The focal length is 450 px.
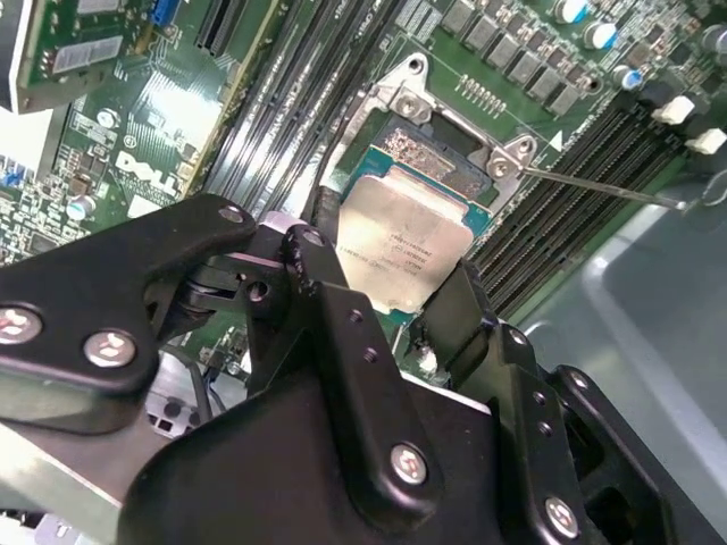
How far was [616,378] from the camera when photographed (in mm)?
175

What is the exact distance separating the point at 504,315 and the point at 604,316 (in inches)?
1.92

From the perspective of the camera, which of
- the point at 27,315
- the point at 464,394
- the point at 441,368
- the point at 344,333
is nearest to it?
the point at 27,315

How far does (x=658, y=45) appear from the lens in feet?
0.545

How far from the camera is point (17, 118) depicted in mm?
174

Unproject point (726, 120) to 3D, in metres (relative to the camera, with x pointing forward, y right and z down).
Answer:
(0.181, 0.148, -0.061)

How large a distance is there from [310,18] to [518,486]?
161 millimetres

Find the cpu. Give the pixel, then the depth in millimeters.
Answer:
(403, 243), 142 millimeters

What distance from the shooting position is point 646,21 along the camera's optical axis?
0.162m

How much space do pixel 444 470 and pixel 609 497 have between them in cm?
4.5

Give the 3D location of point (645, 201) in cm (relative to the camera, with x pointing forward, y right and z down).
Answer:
(19.6, 12.5, -3.0)

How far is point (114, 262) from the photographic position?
73 millimetres

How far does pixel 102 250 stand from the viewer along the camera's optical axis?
75mm

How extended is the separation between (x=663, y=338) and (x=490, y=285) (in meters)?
0.076

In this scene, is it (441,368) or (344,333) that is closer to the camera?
(344,333)

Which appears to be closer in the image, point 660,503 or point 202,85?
point 660,503

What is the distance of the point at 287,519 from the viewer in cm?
5.5

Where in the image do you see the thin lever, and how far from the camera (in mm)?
(602,187), 185 mm

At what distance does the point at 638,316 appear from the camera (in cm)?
18.1
